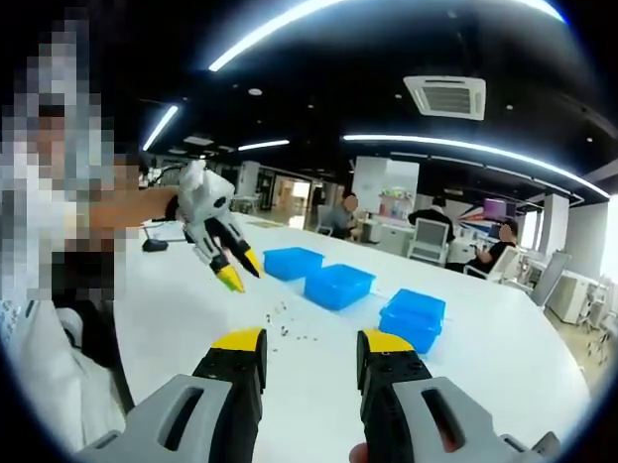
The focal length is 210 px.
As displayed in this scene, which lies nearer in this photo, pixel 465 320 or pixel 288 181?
pixel 465 320

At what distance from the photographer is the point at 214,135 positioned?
433.6 centimetres

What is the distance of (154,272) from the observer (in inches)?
16.05

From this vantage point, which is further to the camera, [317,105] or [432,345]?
[317,105]

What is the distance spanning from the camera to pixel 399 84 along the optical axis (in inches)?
73.35

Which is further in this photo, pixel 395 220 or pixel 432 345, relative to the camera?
pixel 395 220

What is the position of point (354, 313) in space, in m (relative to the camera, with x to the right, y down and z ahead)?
(0.094, 0.169, 0.402)

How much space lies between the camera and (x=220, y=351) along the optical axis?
0.08 m

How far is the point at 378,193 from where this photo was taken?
13.080ft

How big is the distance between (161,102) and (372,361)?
457.3cm

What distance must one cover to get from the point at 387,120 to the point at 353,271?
3.16 metres

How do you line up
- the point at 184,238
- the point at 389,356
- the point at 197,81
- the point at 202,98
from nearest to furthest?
the point at 389,356 → the point at 184,238 → the point at 197,81 → the point at 202,98

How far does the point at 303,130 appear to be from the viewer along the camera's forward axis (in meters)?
3.90

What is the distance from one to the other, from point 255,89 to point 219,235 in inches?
126.28

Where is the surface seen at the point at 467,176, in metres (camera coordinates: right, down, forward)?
(3.612, -1.267, 3.680)

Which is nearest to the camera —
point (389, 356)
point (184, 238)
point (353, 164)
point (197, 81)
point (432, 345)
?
point (389, 356)

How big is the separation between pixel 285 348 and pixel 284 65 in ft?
9.20

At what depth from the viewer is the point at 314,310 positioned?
0.40 meters

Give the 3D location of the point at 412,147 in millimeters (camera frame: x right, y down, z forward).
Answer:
(2036, -1678, 3571)

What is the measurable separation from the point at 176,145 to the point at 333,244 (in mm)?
5616

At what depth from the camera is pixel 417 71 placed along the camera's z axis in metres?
1.45

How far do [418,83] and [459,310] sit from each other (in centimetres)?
217.9

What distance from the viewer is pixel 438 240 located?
192.9 cm
